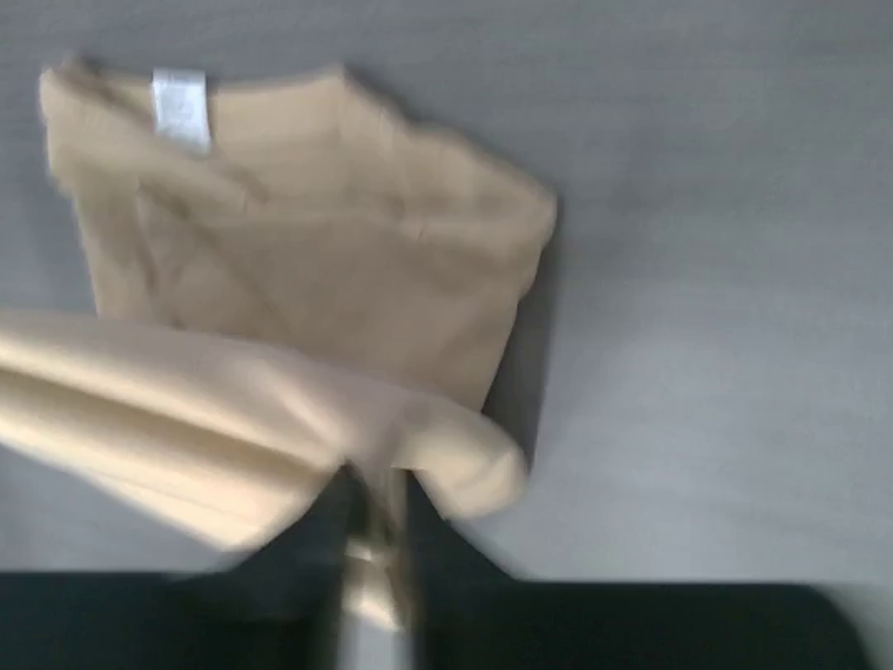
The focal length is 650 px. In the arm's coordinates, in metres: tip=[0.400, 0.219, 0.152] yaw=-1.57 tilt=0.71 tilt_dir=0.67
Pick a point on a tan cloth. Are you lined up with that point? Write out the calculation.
Tan cloth: pixel (345, 233)
Spot straight below the gripper: (536, 349)
Error right in the image ≈ -0.085 m
Error up in the image ≈ 0.041 m
Image right, in the arm's axes = (cos(yaw), sin(yaw)) = (cos(-1.57), sin(-1.57)) = (0.001, -1.000)
Image up, in the arm's axes = (-sin(yaw), cos(yaw)) = (1.000, 0.001)
Move = error right × image right + error up × image up = -0.085 × (0.001, -1.000) + 0.041 × (1.000, 0.001) = (0.041, 0.085) m
New position = tip + move = (0.400, 0.219) + (0.041, 0.085) = (0.441, 0.304) m
Distance to move = √(0.041² + 0.085²) = 0.094 m
Lined up (within 0.02 m)? 0.094 ≥ 0.02, so no
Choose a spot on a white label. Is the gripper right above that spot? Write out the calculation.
White label: pixel (178, 92)
Spot straight below the gripper: (536, 349)
Error right in the image ≈ -0.168 m
Error up in the image ≈ 0.100 m
Image right, in the arm's axes = (cos(yaw), sin(yaw)) = (cos(-1.57), sin(-1.57)) = (0.001, -1.000)
Image up, in the arm's axes = (-sin(yaw), cos(yaw)) = (1.000, 0.001)
Move = error right × image right + error up × image up = -0.168 × (0.001, -1.000) + 0.100 × (1.000, 0.001) = (0.100, 0.168) m
New position = tip + move = (0.400, 0.219) + (0.100, 0.168) = (0.500, 0.387) m
Distance to move = √(0.100² + 0.168²) = 0.196 m
Lined up (within 0.02 m)? 0.196 ≥ 0.02, so no
